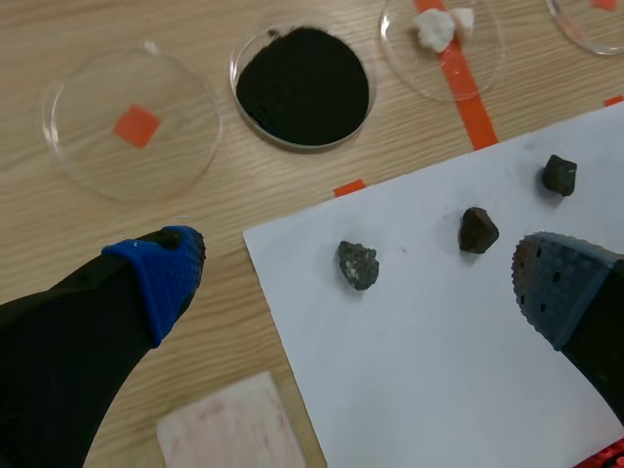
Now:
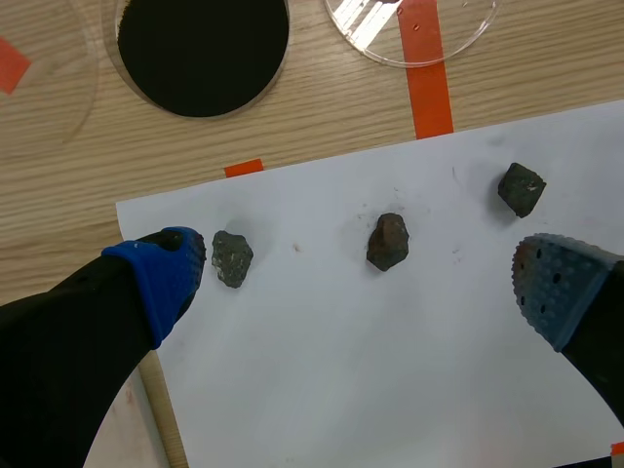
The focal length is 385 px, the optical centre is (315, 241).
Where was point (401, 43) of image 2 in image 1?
[447, 84]
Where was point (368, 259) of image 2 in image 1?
[462, 250]
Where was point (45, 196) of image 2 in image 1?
hidden
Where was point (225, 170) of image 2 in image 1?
[334, 191]
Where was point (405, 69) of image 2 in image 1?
[454, 102]
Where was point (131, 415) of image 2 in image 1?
[282, 444]
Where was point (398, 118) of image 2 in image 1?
[457, 137]
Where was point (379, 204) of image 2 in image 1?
[459, 203]
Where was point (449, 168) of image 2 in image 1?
[503, 169]
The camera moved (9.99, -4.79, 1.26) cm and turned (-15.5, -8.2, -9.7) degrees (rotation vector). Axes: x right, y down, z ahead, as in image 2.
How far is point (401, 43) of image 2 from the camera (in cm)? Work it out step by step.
In image 1: (447, 84)
Lens distortion: small
Without the rotation = (447, 84) rotated by (15.5, 8.2, 9.7) degrees = (583, -36)
Parallax in x = 583 - 401 = 182 px
Pixels from centre = 583 - 315 = 268 px
Depth = (focal length * move right - pixels from centre * move ahead) / parallax = (385 * 9.99 - 268 * 1.26) / 182 = (3846.15 - 337.68) / 182 = 3508.47 / 182 = 19.3 cm
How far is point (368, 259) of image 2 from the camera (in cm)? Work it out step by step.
In image 1: (462, 250)
Lens distortion: small
Without the rotation = (462, 250) rotated by (15.5, 8.2, 9.7) degrees = (539, 174)
Parallax in x = 539 - 368 = 171 px
Pixels from centre = 539 - 315 = 224 px
Depth = (focal length * move right - pixels from centre * move ahead) / parallax = (385 * 9.99 - 224 * 1.26) / 171 = (3846.15 - 282.24) / 171 = 3563.91 / 171 = 20.8 cm
